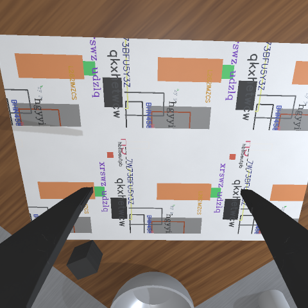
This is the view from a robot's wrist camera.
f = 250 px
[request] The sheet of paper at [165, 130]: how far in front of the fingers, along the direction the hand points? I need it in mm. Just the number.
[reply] 87
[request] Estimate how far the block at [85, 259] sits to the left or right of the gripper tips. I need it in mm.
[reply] 86 left
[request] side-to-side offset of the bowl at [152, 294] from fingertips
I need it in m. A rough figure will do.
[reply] 0.02 left
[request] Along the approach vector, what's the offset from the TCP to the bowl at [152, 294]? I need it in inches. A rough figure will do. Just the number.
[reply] 3
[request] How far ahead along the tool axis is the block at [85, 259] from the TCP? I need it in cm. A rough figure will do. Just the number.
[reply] 6
